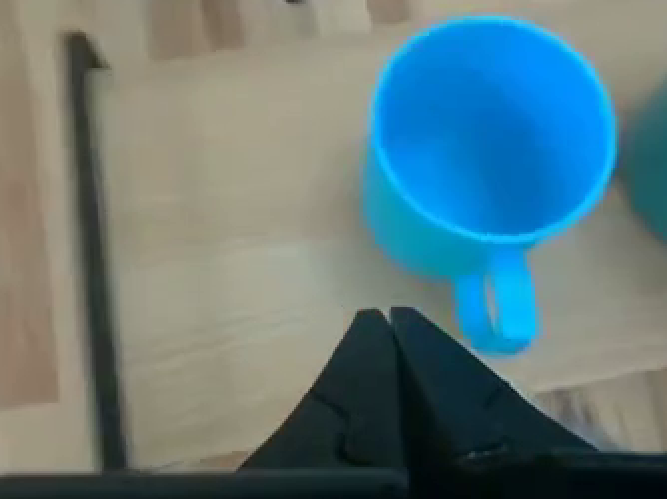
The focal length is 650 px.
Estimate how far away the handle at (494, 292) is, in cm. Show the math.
Actual size ≈ 3.5 cm
Opposite edges: (490, 259), (502, 354)
Apparent size = √((502 − 490)² + (354 − 259)²) = 96 px
Depth = focal length × actual size ÷ apparent size = 650 × 3.5 ÷ 96 = 23.7 cm
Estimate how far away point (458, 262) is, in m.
0.248
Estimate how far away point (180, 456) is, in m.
0.280
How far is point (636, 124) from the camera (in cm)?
32.0
